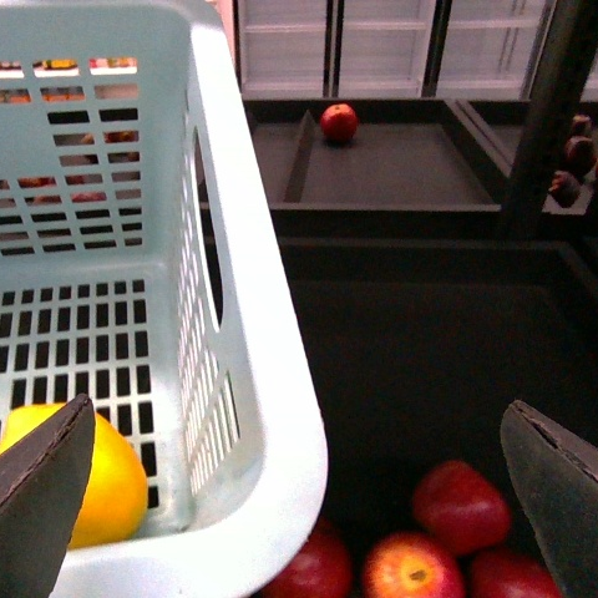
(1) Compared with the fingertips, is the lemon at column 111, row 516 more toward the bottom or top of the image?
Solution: Bottom
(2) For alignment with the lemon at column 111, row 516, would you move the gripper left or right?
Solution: left
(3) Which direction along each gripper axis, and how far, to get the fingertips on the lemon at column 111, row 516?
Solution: Left: 7.9cm / down: 13.9cm / forward: 8.0cm
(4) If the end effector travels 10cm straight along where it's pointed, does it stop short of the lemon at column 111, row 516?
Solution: No
